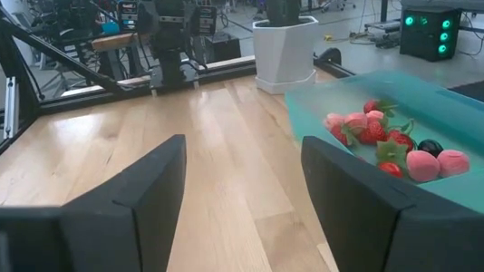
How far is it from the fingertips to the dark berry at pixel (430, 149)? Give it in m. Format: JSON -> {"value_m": 0.337}
